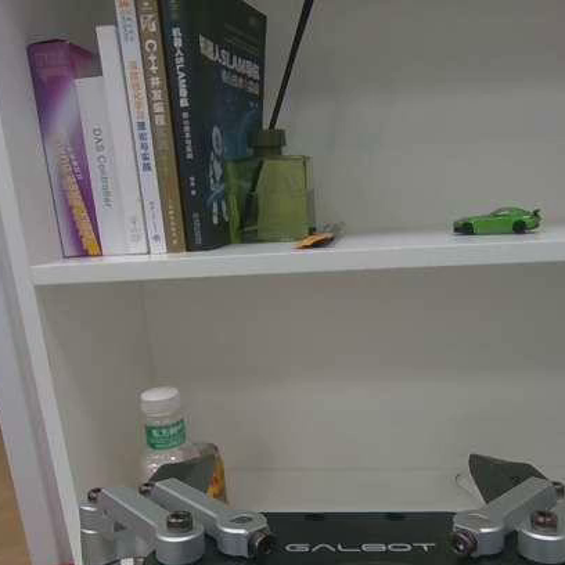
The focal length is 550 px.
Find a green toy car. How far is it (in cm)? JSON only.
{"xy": [496, 220], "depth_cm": 52.4}
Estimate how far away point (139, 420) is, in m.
0.733
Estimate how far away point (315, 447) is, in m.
0.794
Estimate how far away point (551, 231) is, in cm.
53.4
